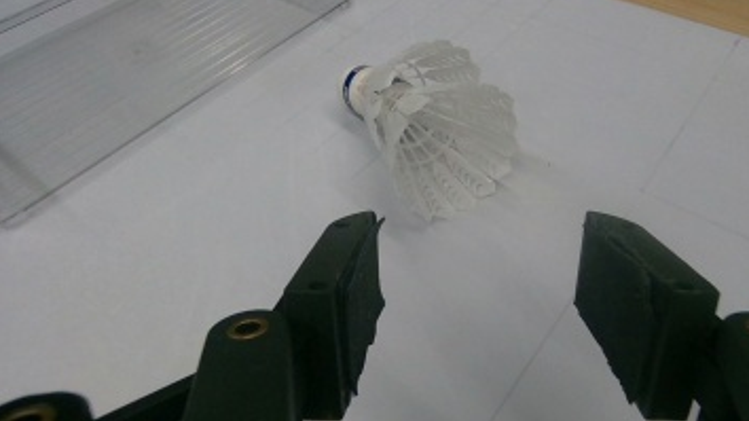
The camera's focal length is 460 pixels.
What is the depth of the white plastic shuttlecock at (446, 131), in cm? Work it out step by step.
Physical span ≈ 7.3 cm
Edge pixels: (401, 55), (484, 195)
Span in pixels = √((484 - 401)² + (195 - 55)²) = 163 px
Distance from the camera = focal length · physical span / span in pixels = 460 · 7.3 / 163 = 20.6 cm
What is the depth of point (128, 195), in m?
0.231
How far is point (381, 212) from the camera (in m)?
0.216
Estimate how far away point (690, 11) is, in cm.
30.4
